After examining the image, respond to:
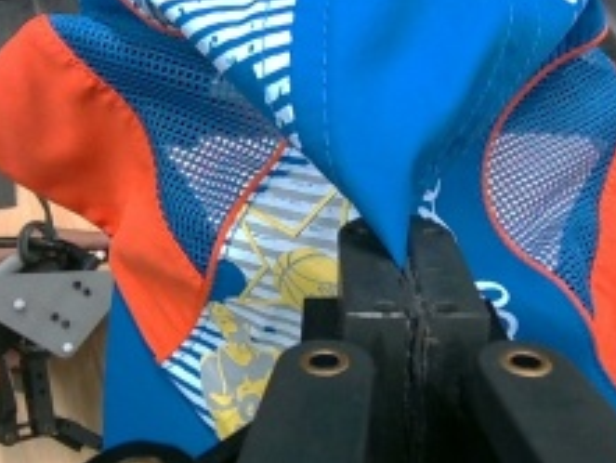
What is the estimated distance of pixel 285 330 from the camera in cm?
13.6

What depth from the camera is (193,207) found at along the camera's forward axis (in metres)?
0.141

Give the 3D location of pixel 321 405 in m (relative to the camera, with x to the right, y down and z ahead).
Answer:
(0.002, 0.018, 0.063)

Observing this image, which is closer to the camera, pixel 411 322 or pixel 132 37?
pixel 411 322

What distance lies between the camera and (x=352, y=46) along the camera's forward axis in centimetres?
10.6

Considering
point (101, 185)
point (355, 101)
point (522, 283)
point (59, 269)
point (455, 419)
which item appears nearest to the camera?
point (455, 419)

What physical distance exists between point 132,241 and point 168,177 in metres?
0.019

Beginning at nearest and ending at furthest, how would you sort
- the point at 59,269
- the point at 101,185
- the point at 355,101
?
the point at 355,101, the point at 101,185, the point at 59,269

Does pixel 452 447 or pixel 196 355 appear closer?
pixel 452 447

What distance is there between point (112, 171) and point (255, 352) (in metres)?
0.057

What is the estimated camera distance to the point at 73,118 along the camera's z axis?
0.143 m

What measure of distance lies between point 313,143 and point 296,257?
39 mm

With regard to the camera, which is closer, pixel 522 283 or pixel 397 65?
pixel 397 65

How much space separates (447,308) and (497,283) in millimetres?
52

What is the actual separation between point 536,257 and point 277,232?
2.24 inches

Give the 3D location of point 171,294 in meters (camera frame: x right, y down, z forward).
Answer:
(-0.033, 0.015, 0.147)

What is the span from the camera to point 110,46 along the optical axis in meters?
0.131

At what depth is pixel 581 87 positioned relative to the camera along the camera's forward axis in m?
0.131

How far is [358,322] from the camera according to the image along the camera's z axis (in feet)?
0.264

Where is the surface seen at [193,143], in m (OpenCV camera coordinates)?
(-0.026, -0.020, 0.139)

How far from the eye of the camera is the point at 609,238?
13.3 centimetres

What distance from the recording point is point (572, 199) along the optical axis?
0.132 metres
